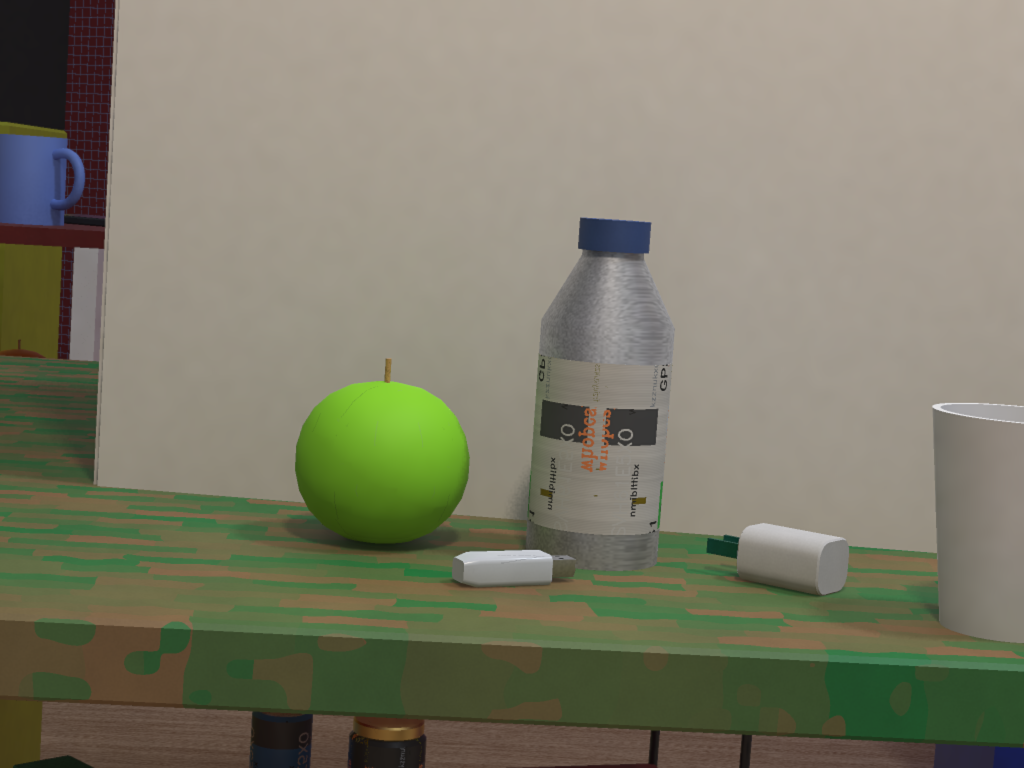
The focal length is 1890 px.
<question>How far does the camera sit from the bottle at (x=602, y=406)?
1. 40.0 centimeters
2. 77.3 centimeters</question>
<answer>2.</answer>
<question>The point at (x=562, y=451) from the plug at (x=787, y=558), distance?
1. 10.1 centimeters
2. 5.0 centimeters</question>
<answer>1.</answer>
<question>Distance to the point at (x=286, y=445) exceeds distance to the plug at (x=787, y=558) by how much?
1. 13.1 centimeters
2. 25.8 centimeters
3. 50.9 centimeters
4. 6.6 centimeters</question>
<answer>1.</answer>
